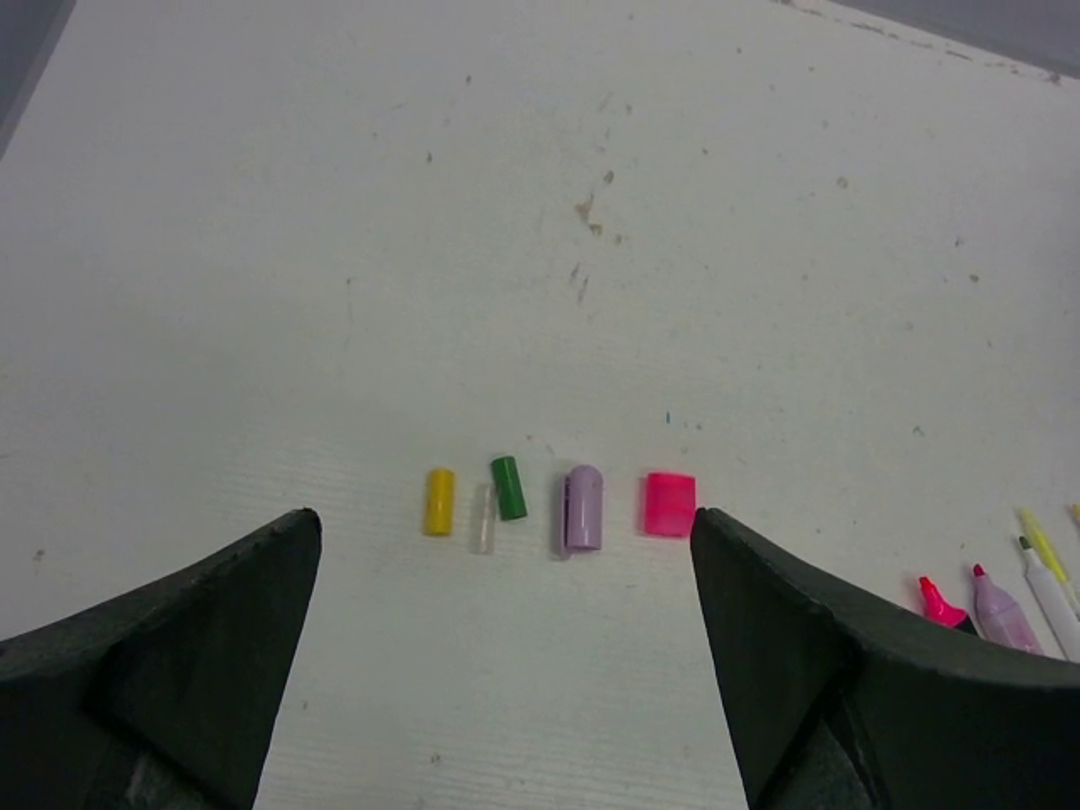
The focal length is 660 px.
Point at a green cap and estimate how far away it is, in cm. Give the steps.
Pixel: (503, 468)
Edge pixels: (503, 458), (514, 518)
Size in pixels = √((514 − 503)² + (518 − 458)²) = 61 px
True size ≈ 2.9 cm
Depth = focal length × true size ÷ size in pixels = 660 × 2.9 ÷ 61 = 31.4 cm
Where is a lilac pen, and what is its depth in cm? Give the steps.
Pixel: (1003, 623)
Edge pixels: (980, 624), (1018, 604)
Size in pixels = √((1018 − 980)² + (624 − 604)²) = 43 px
True size ≈ 2.3 cm
Depth = focal length × true size ÷ size in pixels = 660 × 2.3 ÷ 43 = 35.3 cm
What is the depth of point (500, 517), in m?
0.323
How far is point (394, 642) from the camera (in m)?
0.297
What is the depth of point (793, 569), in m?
0.106
